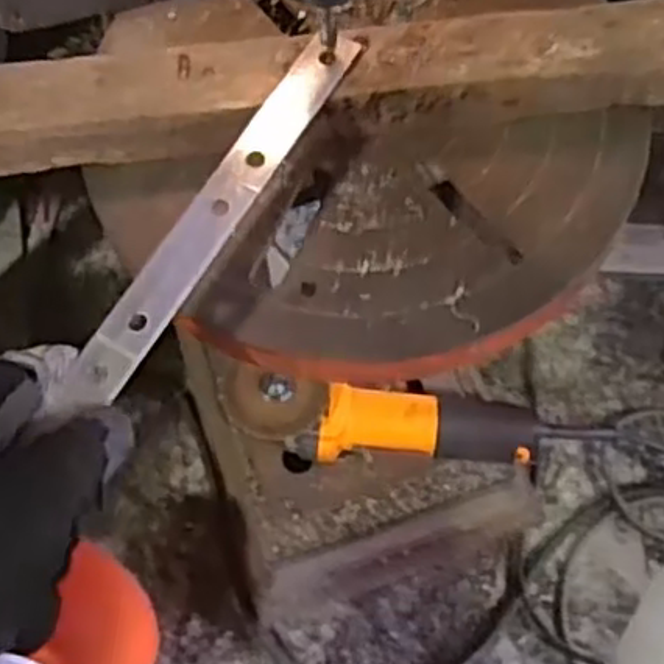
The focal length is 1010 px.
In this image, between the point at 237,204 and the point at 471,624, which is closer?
the point at 237,204

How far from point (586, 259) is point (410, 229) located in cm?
9.0

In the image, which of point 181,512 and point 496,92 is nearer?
point 496,92

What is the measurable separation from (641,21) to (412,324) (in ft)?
0.659

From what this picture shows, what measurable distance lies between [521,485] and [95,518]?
44.6cm

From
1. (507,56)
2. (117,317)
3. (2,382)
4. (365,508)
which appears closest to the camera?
(2,382)

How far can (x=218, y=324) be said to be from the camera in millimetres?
510

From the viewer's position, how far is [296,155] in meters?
0.541

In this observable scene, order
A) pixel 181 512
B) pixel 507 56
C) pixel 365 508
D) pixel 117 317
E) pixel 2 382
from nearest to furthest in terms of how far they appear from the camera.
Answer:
pixel 2 382 → pixel 117 317 → pixel 507 56 → pixel 365 508 → pixel 181 512

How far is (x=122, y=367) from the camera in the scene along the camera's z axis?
451 millimetres

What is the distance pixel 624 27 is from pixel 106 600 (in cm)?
62.0

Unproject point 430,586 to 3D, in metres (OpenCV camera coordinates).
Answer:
(0.098, 0.251, 1.036)

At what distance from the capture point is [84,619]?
0.838 meters

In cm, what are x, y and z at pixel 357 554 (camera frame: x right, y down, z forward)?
(2.4, 20.9, 98.7)

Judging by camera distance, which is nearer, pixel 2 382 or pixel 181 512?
pixel 2 382

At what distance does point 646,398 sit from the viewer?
3.644 ft

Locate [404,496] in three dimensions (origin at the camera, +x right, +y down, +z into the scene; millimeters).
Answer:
(69, 154, 975)

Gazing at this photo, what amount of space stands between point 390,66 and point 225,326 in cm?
15.9

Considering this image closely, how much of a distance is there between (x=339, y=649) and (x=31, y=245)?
1.985 feet

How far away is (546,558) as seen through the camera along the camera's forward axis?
3.425ft

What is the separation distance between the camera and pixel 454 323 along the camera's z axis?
0.499 metres

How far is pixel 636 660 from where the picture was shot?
0.584 metres

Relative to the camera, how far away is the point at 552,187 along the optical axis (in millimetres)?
524
